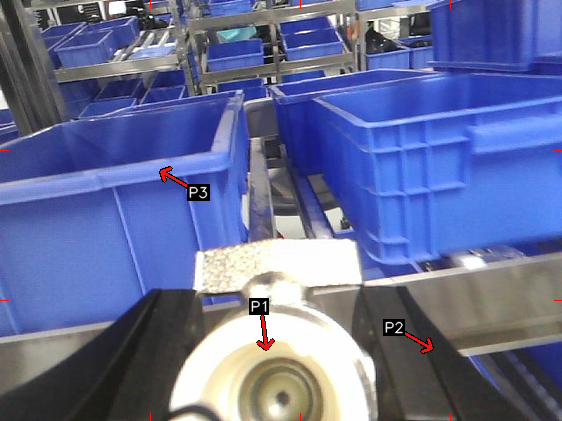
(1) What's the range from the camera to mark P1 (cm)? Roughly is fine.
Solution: Approx. 9 cm
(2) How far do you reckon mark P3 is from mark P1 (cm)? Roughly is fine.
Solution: Approx. 31 cm
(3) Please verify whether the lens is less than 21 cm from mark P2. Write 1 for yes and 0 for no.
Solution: 1
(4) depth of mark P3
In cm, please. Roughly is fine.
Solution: Approx. 37 cm
